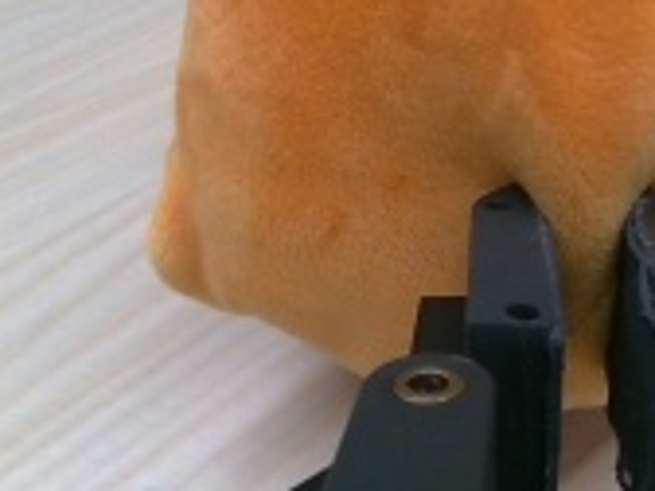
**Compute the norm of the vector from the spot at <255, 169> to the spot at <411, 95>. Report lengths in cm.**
2.3 centimeters

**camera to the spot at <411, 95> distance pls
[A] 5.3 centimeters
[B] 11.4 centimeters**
[B] 11.4 centimeters

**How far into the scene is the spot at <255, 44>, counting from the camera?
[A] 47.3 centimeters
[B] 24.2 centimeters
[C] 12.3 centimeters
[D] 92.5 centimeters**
[C] 12.3 centimeters

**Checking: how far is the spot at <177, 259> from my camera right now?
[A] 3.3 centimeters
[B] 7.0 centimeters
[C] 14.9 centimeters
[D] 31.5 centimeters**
[C] 14.9 centimeters

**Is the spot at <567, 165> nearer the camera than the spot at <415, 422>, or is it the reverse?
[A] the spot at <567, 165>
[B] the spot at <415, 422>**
[B] the spot at <415, 422>

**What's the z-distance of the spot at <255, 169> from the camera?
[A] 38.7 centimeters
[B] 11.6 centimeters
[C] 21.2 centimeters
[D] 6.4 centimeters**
[B] 11.6 centimeters

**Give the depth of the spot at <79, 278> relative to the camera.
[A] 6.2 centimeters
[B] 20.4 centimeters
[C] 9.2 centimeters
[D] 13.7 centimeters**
[B] 20.4 centimeters

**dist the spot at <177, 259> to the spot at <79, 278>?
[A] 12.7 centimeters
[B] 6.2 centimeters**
[B] 6.2 centimeters

